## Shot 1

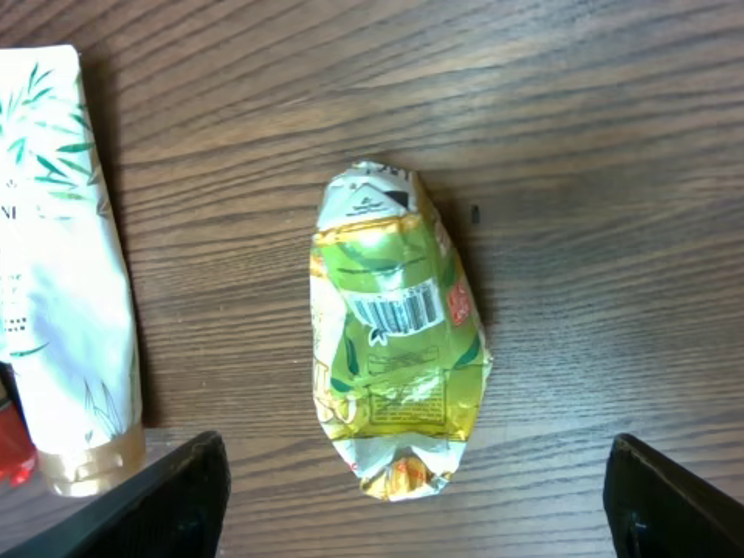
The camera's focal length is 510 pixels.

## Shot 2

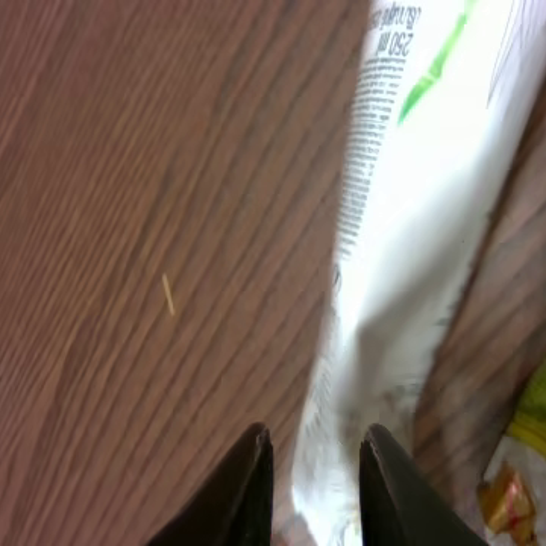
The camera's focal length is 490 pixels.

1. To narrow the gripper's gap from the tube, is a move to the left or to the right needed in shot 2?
right
